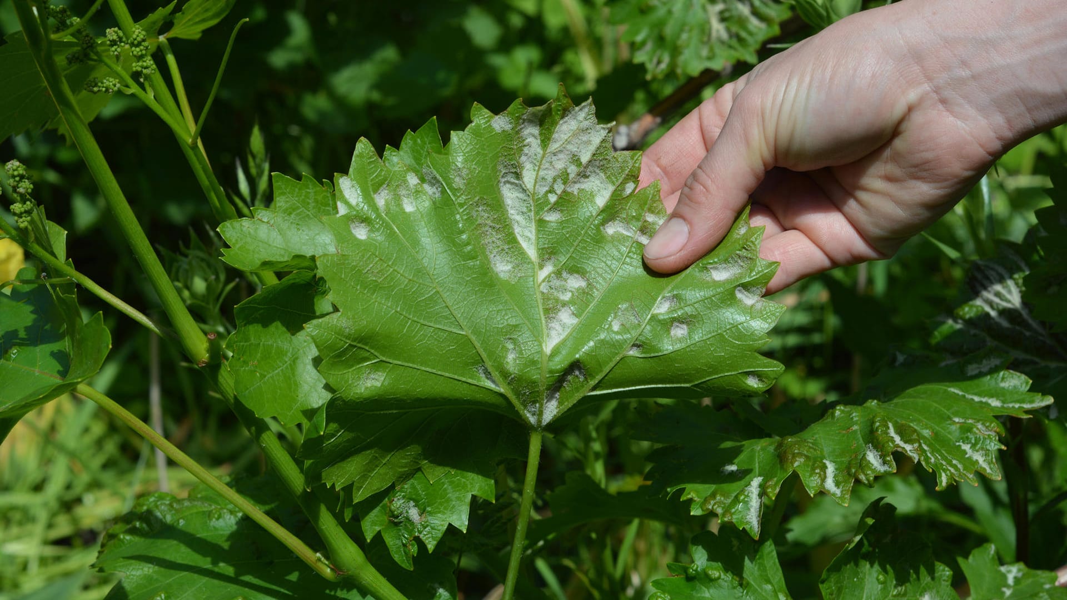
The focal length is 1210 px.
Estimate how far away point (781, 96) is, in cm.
48.4
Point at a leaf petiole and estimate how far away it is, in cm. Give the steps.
Pixel: (212, 481)
Edges: (81, 383), (337, 578)
Apparent span = sqrt((337 - 81)**2 + (578 - 383)**2) = 322 px
Actual span ~ 10.8 cm
Depth = focal length * actual span / apparent span = 1210 * 10.8 / 322 = 40.6 cm
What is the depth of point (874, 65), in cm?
48.2
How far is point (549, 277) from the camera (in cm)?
42.8
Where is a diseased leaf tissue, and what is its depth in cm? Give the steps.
Pixel: (511, 274)
Edges: (225, 228), (776, 317)
Apparent span = sqrt((776 - 225)**2 + (317 - 228)**2) = 558 px
Actual span ~ 19.6 cm
Depth = focal length * actual span / apparent span = 1210 * 19.6 / 558 = 42.5 cm
